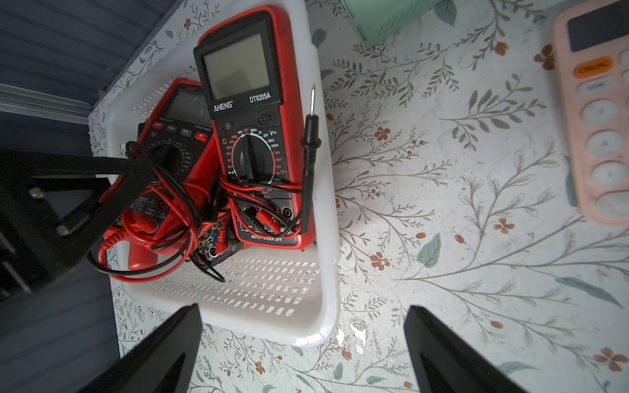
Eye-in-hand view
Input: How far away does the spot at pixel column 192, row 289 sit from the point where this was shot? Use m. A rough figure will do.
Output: 0.28 m from the camera.
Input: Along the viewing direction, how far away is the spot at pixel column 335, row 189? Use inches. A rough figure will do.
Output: 10 in, roughly.
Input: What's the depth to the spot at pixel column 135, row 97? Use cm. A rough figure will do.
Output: 29 cm.
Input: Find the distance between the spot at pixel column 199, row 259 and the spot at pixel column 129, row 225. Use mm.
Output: Around 86 mm.
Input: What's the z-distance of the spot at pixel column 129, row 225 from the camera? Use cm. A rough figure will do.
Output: That's 19 cm.
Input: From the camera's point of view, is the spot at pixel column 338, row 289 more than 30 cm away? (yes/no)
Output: no
